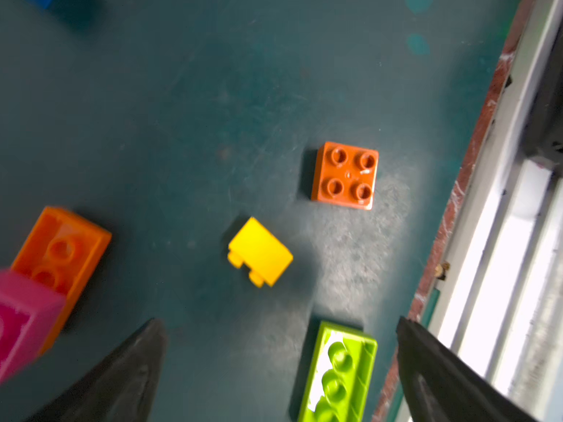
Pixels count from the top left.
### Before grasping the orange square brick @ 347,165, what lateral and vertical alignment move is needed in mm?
Right: 35 millimeters and up: 42 millimeters

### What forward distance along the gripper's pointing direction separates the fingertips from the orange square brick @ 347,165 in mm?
About 66 millimeters

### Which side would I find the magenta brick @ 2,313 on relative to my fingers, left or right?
Left

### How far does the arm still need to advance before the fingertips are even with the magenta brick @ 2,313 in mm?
About 10 millimeters

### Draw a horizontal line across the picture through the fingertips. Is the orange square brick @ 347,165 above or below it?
Above

